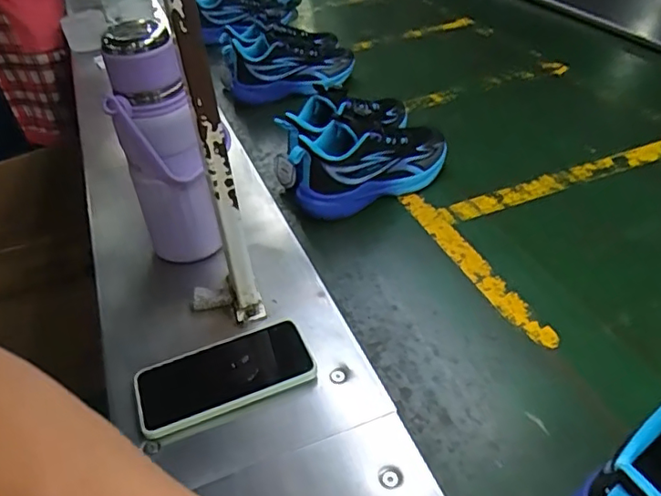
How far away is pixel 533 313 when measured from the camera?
1.964 feet

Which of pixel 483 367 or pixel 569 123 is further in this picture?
pixel 569 123

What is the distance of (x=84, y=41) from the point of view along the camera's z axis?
4.208ft

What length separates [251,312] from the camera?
0.602 metres

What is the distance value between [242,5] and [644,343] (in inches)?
41.11

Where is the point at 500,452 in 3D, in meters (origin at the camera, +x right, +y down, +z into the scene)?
(0.143, 0.172, 0.488)

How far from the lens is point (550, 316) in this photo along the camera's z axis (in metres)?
0.596

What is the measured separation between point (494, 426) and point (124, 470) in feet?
1.129

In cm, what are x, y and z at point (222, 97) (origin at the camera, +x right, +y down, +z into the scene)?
(-20.2, -28.3, 107.3)

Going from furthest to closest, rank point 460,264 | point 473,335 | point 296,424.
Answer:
point 460,264, point 473,335, point 296,424

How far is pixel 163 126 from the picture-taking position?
1.857ft

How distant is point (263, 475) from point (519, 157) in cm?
86.3

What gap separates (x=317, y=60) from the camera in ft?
3.355

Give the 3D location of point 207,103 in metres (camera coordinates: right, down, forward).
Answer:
(-0.098, -0.115, 0.456)

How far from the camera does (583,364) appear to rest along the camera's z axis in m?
0.553

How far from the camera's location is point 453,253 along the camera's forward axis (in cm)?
68.5

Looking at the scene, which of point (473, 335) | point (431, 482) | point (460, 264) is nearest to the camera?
point (431, 482)

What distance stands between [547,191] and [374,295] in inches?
11.97

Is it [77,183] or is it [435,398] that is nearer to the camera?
[435,398]

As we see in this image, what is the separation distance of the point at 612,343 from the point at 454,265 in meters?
0.181

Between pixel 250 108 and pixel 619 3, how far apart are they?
1.351m

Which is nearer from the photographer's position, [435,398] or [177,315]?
[435,398]

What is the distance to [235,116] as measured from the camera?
40.69 inches
